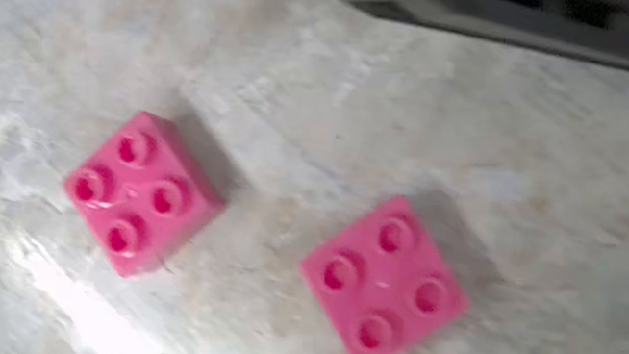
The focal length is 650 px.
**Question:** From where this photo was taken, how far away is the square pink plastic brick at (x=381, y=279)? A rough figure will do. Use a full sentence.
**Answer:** The estimated depth of the square pink plastic brick at (x=381, y=279) from the camera is 6 inches.

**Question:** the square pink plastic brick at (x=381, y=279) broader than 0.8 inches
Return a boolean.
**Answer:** true

